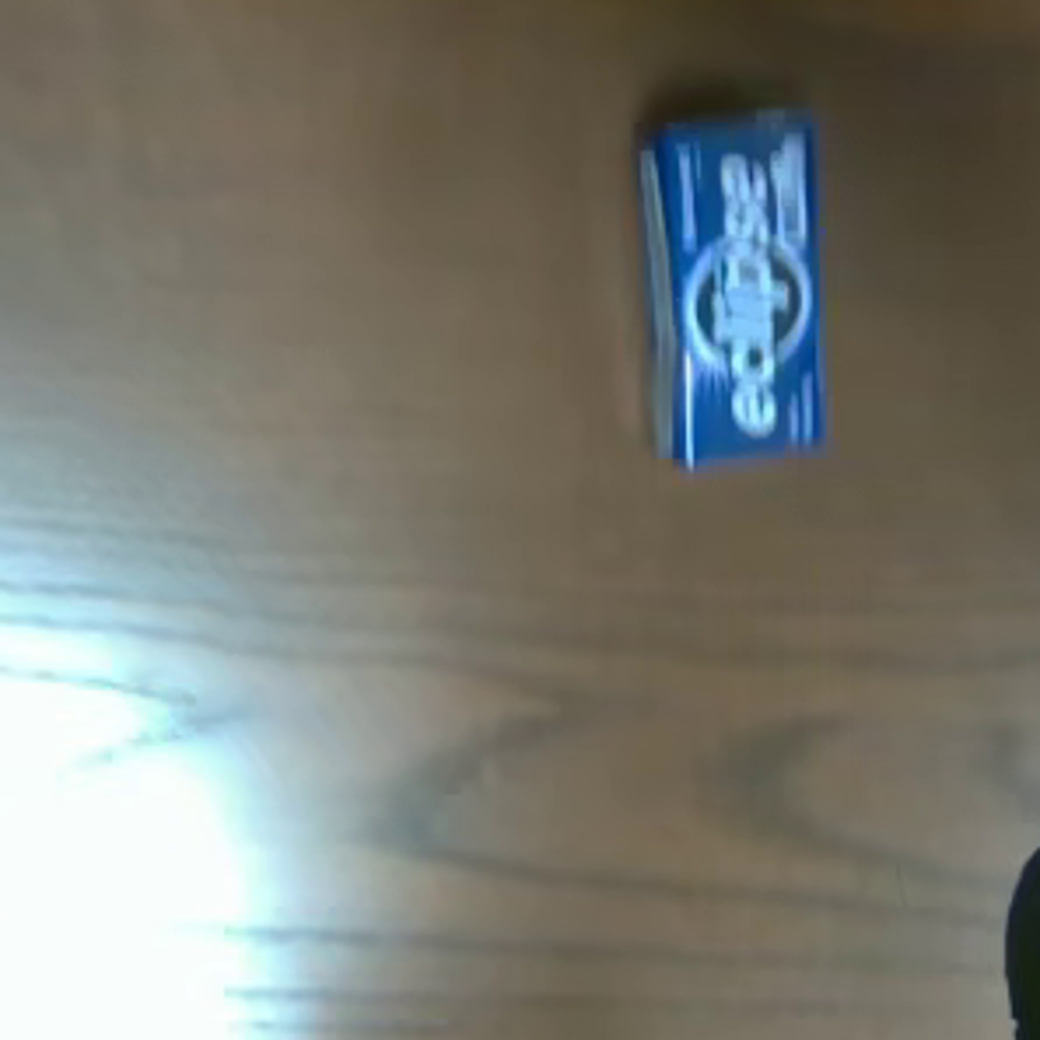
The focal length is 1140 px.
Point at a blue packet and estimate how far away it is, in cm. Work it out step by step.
Pixel: (733, 166)
Endpoints: (728, 121), (740, 457)
Size in pixels = sqrt((740 - 728)^2 + (457 - 121)^2) = 336 px
Physical size ≈ 7.6 cm
Depth = focal length * physical size / size in pixels = 1140 * 7.6 / 336 = 25.8 cm
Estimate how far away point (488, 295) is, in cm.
27.2
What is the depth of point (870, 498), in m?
0.300
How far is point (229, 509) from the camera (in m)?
0.273
